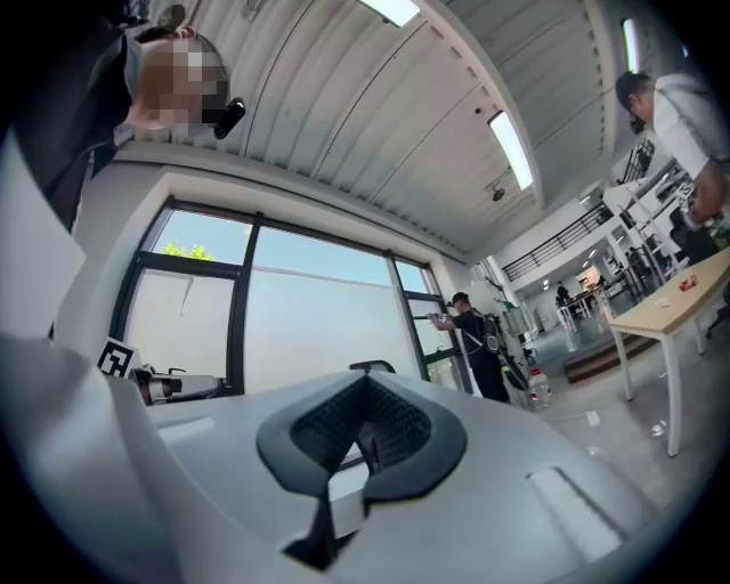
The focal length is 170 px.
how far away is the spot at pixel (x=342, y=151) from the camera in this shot Looks like 134.8 cm.
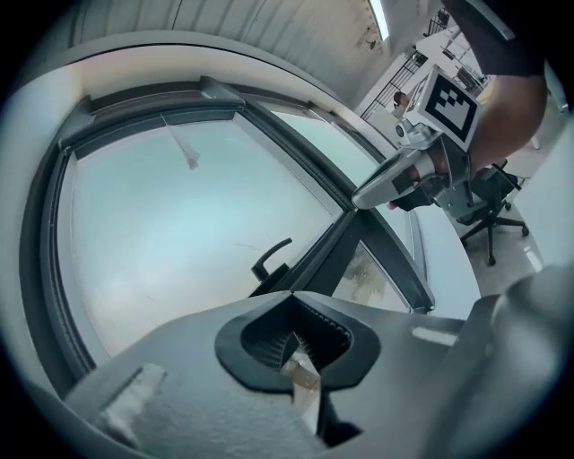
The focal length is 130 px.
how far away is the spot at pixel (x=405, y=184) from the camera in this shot Looks like 12.1 cm.
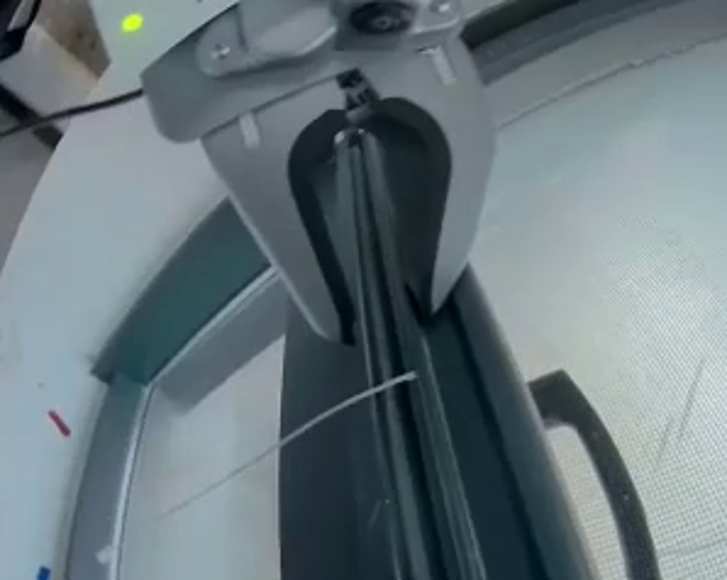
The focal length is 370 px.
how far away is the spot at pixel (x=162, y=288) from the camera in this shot Looks like 63.7 cm.
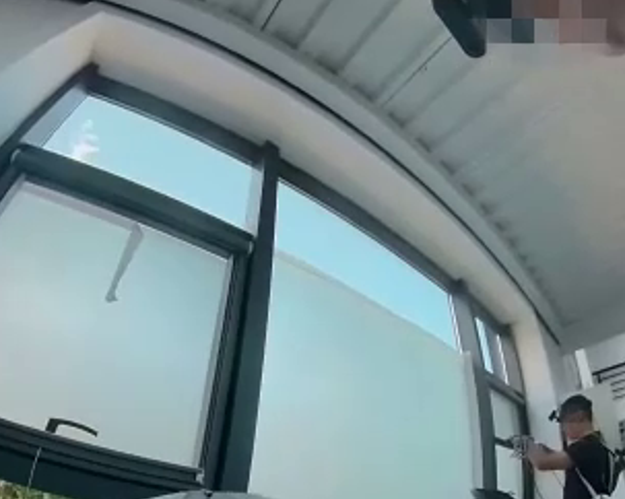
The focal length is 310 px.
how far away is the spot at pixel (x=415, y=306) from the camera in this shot Looks like 187.8 cm.
